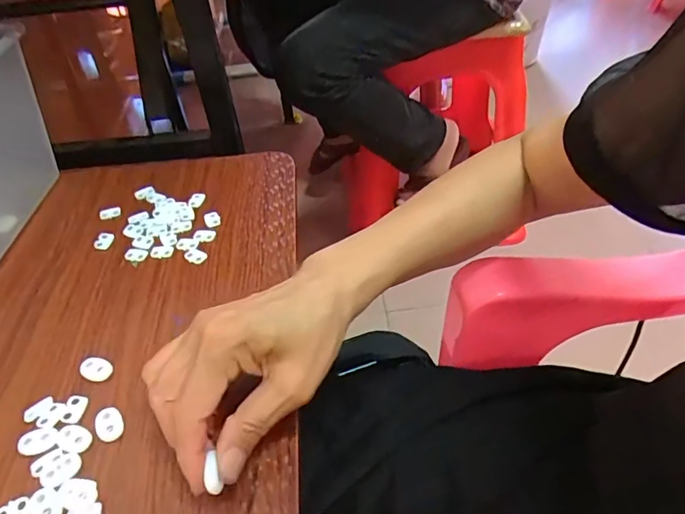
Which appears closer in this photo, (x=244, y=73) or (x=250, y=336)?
(x=250, y=336)

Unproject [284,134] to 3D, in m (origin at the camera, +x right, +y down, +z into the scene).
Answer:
(-0.177, -0.370, 1.543)

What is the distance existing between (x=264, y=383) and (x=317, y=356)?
0.032 m

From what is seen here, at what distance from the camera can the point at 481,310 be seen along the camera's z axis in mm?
420

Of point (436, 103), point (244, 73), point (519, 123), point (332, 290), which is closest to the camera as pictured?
point (332, 290)

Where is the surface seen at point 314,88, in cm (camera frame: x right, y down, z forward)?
(-4.1, -24.9, 75.3)

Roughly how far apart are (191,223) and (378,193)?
2.374 ft

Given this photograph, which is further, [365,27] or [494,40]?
[494,40]

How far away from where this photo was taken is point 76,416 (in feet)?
1.078

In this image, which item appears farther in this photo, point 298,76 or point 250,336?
point 298,76

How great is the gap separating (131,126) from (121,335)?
5.430 feet

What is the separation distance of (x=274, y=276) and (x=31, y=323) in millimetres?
188

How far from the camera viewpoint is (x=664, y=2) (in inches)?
81.75

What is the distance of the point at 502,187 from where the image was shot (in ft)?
1.247

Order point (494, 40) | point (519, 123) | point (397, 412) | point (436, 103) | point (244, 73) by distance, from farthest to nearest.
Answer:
point (244, 73) > point (436, 103) > point (519, 123) > point (494, 40) > point (397, 412)

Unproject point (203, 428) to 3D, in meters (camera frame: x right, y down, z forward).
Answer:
(-0.072, 0.089, 0.263)

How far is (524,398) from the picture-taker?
44.2 cm

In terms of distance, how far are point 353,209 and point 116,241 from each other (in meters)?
0.821

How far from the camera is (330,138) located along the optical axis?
1.181 m

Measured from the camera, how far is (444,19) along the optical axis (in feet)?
2.572

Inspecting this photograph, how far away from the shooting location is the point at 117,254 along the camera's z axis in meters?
0.439

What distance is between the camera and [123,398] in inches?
13.15

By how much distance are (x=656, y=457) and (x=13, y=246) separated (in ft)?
1.806
